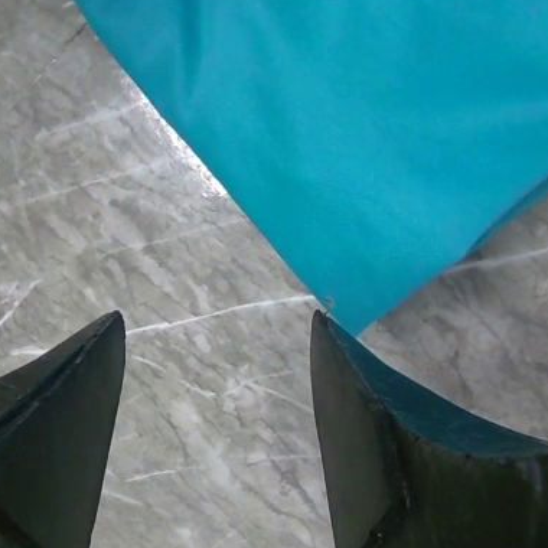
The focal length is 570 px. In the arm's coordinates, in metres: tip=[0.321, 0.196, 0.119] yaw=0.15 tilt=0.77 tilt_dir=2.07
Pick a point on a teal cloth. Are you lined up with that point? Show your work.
Teal cloth: at (388, 80)
Where the gripper would land if it went straight down: (297, 267)
Gap right in the image ~ 0.034 m
Gap up in the image ~ 0.074 m
Image right, in the arm's axes = (cos(yaw), sin(yaw)) = (cos(0.15), sin(0.15)) = (0.989, 0.149)
Image up, in the arm's axes = (-sin(yaw), cos(yaw)) = (-0.149, 0.989)
Move = gap right * image right + gap up * image up = 0.034 * (0.989, 0.149) + 0.074 * (-0.149, 0.989) = (0.023, 0.078) m
Target = tip + move = (0.321, 0.196) + (0.023, 0.078) = (0.344, 0.274) m
Length of the move = sqrt(0.023**2 + 0.078**2) = 0.081 m
Lined up (within 0.02 m)? 0.081 >= 0.02, so no
